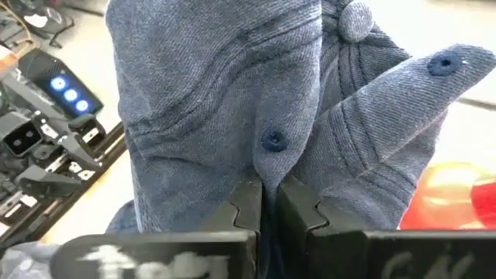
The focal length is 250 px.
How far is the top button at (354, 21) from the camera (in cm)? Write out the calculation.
True size ≈ 1.6 cm
Edge pixels: (342, 12), (369, 31)
Size in pixels = √((369 - 342)² + (31 - 12)²) = 33 px
Depth = focal length · true size / size in pixels = 250 · 1.6 / 33 = 12.1 cm
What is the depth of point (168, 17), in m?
0.101
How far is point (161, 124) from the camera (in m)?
0.113
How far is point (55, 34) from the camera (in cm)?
314.8
